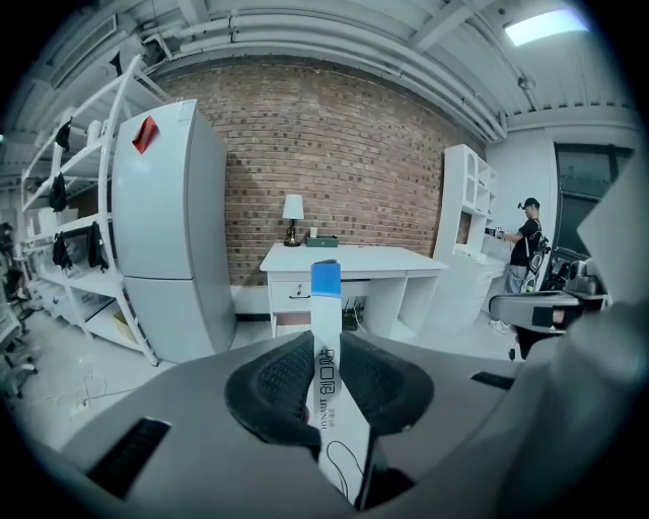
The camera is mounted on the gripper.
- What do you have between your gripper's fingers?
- A long, flat white object with a blue end and dark printing on it is between the fingers.
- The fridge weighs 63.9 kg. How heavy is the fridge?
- 63.9 kg
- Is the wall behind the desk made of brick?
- Yes, the wall behind the desk is brick.
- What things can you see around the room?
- I can see a fridge, a white shelving rack, a desk with a lamp, a tall white shelf unit, a brick wall and a person in a cap.
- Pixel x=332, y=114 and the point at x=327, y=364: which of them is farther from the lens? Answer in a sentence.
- Between pixel x=332, y=114 and the point at x=327, y=364, the greater distance from the camera belongs to pixel x=332, y=114.
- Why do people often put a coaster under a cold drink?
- A coaster keeps moisture from the glass from marking the table.
